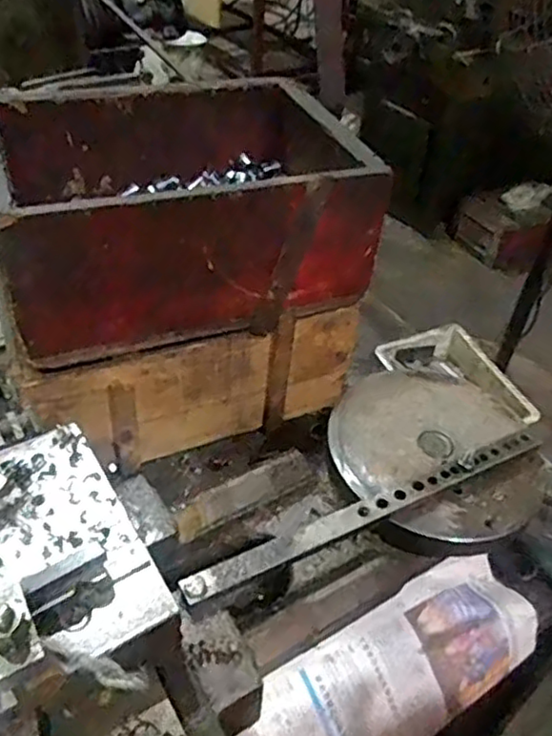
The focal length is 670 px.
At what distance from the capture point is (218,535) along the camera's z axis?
0.572m

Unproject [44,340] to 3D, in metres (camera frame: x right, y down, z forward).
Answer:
(-0.203, -0.024, 0.579)

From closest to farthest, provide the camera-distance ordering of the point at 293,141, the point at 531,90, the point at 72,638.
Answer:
the point at 72,638 < the point at 293,141 < the point at 531,90

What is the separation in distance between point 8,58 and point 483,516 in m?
1.064

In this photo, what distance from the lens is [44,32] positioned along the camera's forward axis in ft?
3.761

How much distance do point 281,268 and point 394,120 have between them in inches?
78.35

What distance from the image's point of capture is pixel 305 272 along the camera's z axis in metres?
0.647

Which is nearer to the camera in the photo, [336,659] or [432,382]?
[336,659]

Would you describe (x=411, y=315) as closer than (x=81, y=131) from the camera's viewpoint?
No

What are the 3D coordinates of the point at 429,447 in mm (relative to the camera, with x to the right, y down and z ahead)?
(137, 70, 603)

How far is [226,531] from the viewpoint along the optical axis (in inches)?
22.53

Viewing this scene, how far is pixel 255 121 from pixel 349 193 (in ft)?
0.766

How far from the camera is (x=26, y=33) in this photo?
3.679ft

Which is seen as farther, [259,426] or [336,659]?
[259,426]

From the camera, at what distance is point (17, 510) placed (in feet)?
1.507

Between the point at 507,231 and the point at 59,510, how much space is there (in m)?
2.378

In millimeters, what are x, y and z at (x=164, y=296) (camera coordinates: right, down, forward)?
(-101, -65, 601)

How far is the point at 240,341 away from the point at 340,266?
4.92 inches

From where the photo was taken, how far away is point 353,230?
63.8cm

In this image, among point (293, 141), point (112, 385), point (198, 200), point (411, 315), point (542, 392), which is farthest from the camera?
point (411, 315)

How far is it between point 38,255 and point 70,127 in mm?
240

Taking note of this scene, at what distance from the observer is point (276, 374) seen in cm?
72.7

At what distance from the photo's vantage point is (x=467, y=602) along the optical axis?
0.616 meters
